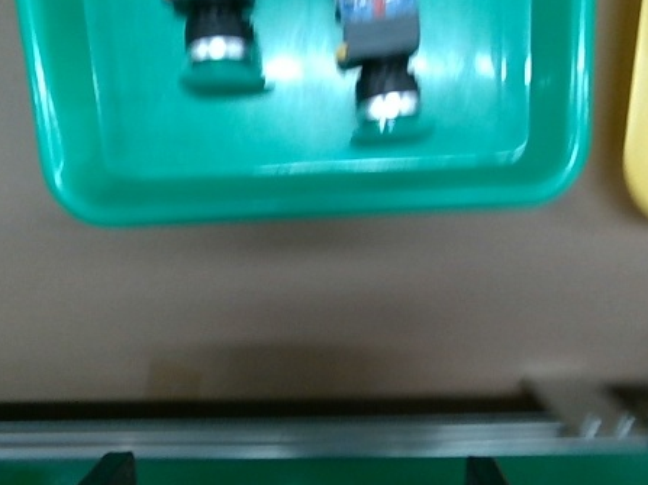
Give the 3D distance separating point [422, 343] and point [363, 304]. ~3.8 cm
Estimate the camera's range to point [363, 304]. About 29.2 cm from the camera.
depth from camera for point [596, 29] I'd estimate 26.3 cm.
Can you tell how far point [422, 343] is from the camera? 29.4 cm.
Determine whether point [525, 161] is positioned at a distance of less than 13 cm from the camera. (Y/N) N
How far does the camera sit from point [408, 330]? Looks like 29.3 cm.
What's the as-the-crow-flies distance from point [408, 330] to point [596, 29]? roughly 17.2 cm
